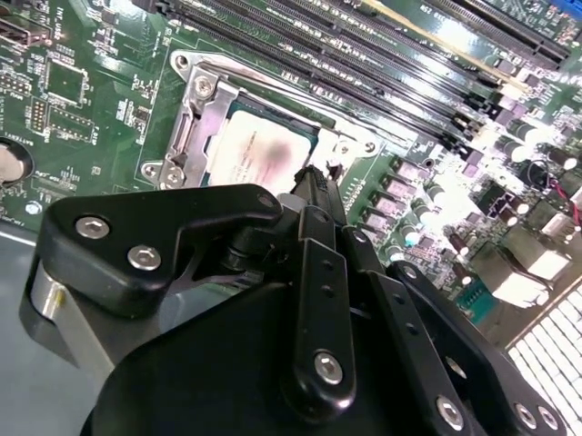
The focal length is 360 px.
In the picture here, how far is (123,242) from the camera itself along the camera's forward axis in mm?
74

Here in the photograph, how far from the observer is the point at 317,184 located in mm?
152

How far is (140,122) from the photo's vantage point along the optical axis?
170 millimetres

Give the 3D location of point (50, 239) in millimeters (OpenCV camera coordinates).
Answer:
(-46, 5, 69)

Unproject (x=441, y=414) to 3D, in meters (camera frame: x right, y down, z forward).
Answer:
(0.027, 0.036, 0.064)

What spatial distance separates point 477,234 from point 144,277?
19.1cm

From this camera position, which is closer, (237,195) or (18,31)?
(237,195)

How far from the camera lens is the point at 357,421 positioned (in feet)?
0.21

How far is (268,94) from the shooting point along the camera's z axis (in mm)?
161

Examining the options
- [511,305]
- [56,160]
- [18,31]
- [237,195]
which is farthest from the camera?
[511,305]

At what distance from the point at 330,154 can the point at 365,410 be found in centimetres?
12.3

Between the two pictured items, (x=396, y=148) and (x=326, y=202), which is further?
(x=396, y=148)

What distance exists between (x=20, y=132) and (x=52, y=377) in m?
0.20

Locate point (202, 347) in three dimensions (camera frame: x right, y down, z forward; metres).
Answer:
(-0.016, 0.024, 0.066)

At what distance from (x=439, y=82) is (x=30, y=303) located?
0.552ft

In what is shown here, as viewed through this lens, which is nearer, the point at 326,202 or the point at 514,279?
the point at 326,202

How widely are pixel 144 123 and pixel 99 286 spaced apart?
0.398 feet

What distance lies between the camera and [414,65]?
15.7 centimetres

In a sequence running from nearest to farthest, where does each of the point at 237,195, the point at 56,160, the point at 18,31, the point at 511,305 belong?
the point at 237,195 → the point at 18,31 → the point at 56,160 → the point at 511,305

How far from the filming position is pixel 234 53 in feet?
0.51

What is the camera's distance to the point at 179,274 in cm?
9.6

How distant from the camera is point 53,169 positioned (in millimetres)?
182
